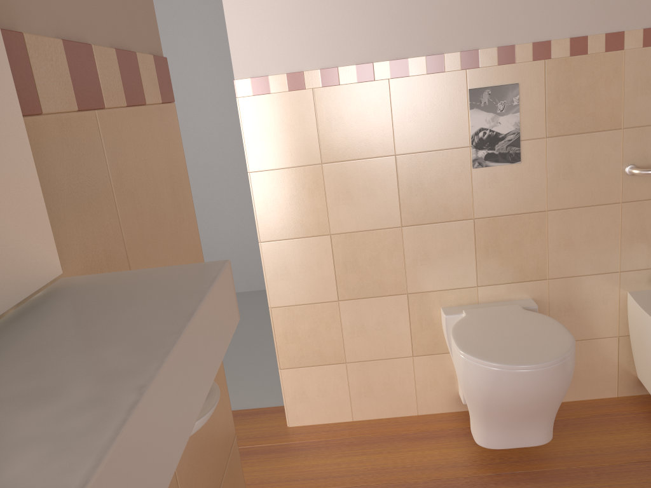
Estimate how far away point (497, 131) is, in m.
1.988
